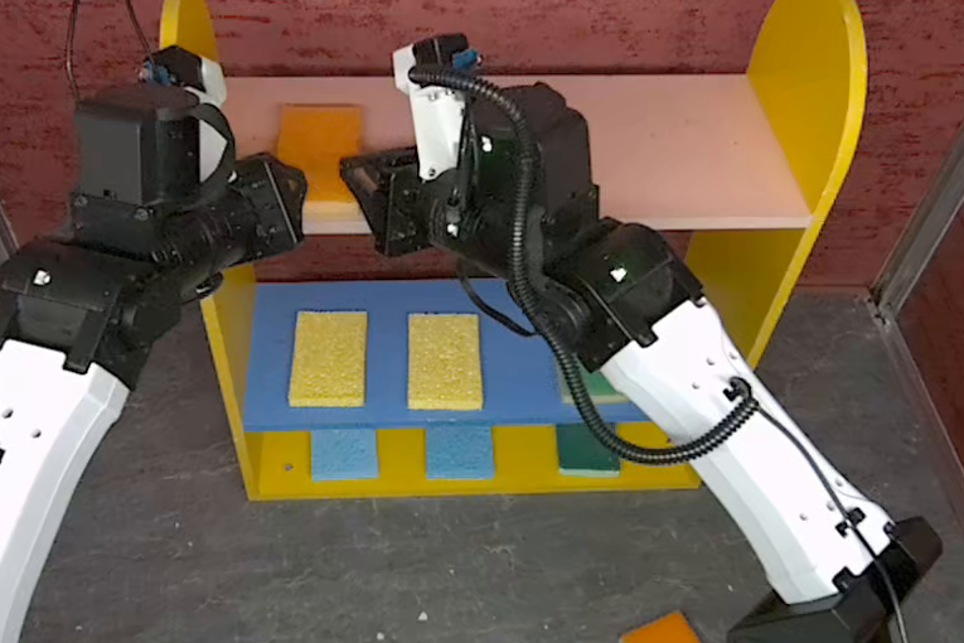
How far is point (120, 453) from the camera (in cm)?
106.8
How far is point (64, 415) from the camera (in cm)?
45.5
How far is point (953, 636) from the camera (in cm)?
93.4
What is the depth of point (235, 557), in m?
0.981
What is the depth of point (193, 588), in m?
0.961
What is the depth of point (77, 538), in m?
0.991
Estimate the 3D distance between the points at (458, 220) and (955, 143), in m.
0.791
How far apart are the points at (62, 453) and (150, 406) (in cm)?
66.6
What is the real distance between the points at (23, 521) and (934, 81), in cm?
105.9
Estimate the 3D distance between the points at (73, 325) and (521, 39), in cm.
67.9
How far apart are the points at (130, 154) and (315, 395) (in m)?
0.461
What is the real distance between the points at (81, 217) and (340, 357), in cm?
46.3
